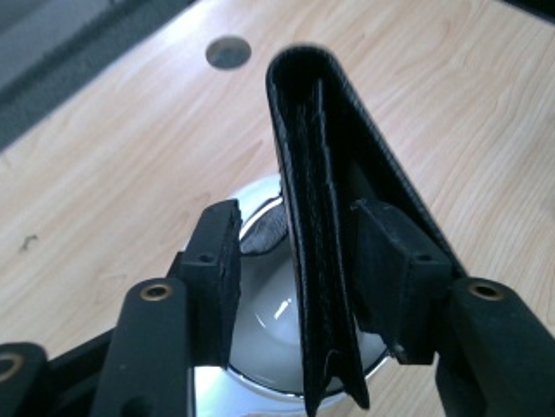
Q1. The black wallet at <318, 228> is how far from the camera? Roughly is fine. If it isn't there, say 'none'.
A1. roughly 4 inches

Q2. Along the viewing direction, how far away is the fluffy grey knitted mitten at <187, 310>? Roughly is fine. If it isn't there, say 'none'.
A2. none

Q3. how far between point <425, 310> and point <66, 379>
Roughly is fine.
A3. roughly 3 inches

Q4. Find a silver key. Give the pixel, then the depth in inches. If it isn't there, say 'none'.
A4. none

